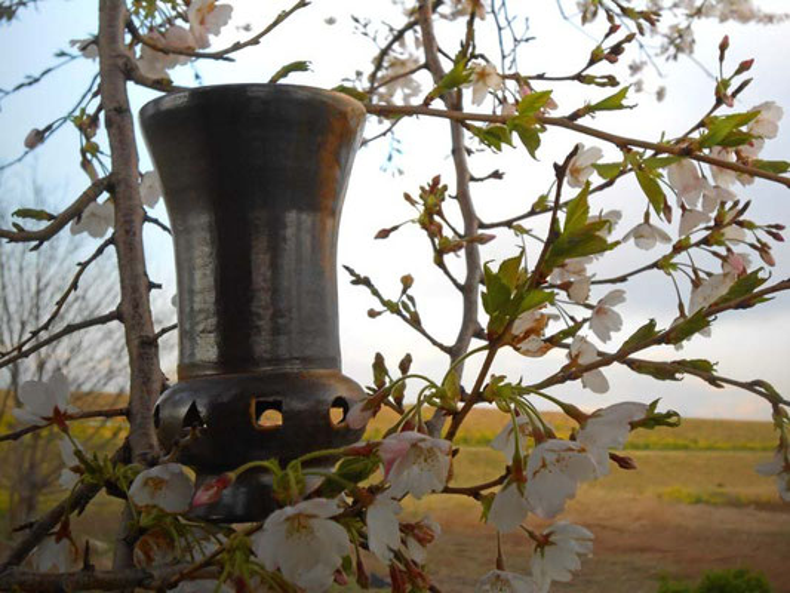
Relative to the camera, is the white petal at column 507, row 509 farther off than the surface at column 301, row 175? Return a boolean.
False
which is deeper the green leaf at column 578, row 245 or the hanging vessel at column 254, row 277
The hanging vessel.
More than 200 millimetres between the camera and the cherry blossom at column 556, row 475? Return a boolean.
True
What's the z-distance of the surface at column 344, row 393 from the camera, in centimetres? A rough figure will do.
Approximately 54 centimetres.
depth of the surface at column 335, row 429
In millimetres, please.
Approximately 532 millimetres.
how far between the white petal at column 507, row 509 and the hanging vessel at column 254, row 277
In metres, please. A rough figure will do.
Approximately 0.15 metres.
